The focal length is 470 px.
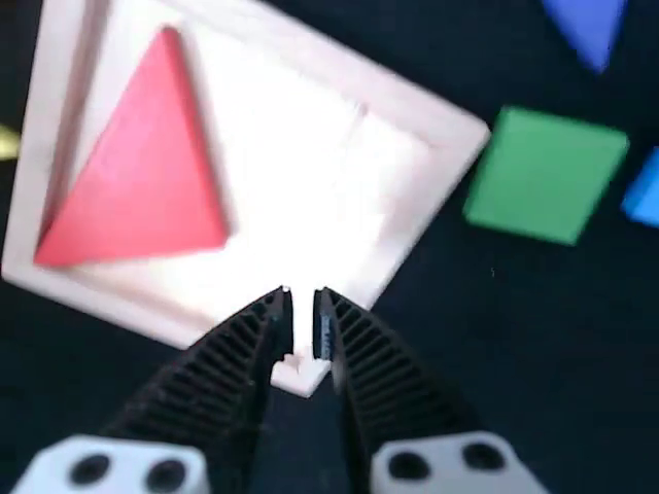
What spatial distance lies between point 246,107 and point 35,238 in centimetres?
8.9

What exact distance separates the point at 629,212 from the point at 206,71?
13.7cm

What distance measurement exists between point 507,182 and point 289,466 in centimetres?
16.2

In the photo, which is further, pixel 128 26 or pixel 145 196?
pixel 145 196

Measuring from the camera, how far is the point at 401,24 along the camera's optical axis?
0.131 metres

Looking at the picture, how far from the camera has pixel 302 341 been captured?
18.4 cm

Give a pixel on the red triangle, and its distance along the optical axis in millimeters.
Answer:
(144, 175), 151 millimeters

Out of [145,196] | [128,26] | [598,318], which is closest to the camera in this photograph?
[128,26]

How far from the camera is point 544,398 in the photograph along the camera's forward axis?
0.636 ft

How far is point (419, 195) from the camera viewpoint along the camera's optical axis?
0.152 metres

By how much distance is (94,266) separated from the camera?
0.562ft

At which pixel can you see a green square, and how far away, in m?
(545, 175), 0.141 m

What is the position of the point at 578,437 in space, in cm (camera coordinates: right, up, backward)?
(11.1, -8.6, -20.4)

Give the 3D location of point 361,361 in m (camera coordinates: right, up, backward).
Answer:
(0.008, -0.026, -0.101)

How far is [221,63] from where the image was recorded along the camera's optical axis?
138 mm

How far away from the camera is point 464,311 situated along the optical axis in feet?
0.576

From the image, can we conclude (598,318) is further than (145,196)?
Yes

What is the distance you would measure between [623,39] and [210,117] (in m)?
0.121

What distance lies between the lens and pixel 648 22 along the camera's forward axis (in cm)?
12.8
